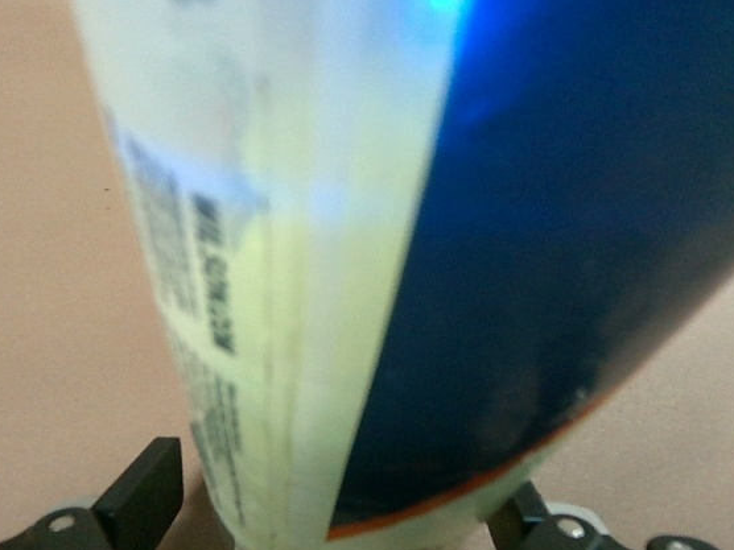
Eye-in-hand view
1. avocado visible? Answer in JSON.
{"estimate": false}
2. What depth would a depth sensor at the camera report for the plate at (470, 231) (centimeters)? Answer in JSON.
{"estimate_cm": null}
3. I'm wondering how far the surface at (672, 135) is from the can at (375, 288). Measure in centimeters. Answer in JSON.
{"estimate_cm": 5}
